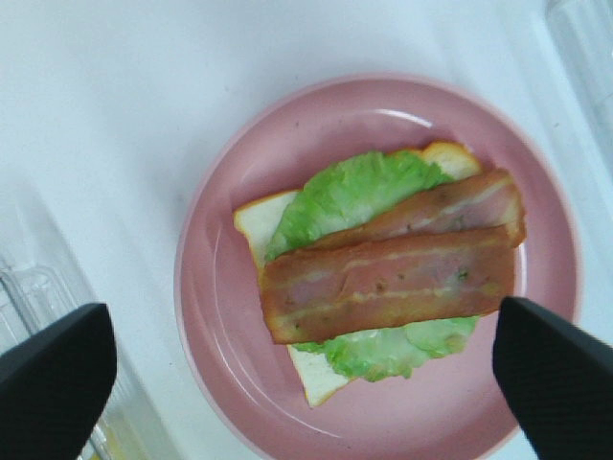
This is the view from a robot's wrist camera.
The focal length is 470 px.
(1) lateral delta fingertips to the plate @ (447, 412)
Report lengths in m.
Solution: Right: 0.081 m
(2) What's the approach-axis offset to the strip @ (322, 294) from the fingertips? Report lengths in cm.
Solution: 10.1 cm
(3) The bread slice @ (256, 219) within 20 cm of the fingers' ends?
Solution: Yes
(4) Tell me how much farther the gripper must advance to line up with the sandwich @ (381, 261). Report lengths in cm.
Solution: 10.9 cm
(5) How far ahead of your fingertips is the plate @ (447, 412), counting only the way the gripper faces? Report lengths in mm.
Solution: 106 mm
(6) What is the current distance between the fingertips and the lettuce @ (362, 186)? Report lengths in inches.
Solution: 5.0 in
